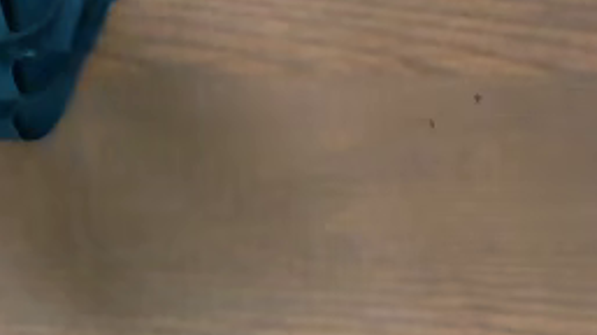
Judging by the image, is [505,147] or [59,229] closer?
[59,229]

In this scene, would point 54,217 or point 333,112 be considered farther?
point 333,112

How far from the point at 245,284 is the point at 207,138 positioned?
3.74 inches

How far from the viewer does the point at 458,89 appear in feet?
1.734

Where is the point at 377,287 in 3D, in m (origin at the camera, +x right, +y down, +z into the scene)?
(0.045, 0.072, 0.467)

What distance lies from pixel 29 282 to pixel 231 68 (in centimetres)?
18.8

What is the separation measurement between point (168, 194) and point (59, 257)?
0.076m

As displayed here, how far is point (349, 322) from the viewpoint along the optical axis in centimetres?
45.5

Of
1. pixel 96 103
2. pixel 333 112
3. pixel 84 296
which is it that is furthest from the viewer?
pixel 333 112

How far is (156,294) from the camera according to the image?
1.418 ft

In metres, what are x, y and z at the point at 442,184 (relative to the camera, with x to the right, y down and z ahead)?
(0.087, 0.012, 0.501)

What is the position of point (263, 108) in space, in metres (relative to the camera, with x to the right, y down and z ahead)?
(-0.024, -0.038, 0.490)

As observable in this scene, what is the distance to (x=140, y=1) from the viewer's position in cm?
49.7

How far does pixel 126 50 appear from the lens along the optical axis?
1.581 ft

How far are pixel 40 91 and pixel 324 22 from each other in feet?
0.653

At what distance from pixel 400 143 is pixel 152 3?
18.5 centimetres

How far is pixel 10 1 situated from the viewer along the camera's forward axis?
0.401 metres

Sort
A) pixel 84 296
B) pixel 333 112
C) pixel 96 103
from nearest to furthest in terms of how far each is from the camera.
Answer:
pixel 84 296, pixel 96 103, pixel 333 112

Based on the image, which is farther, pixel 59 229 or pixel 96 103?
pixel 96 103

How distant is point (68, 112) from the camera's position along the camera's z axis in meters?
0.457

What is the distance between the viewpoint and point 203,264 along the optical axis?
17.54 inches

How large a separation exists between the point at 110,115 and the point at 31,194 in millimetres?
71

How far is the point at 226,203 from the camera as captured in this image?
18.19 inches
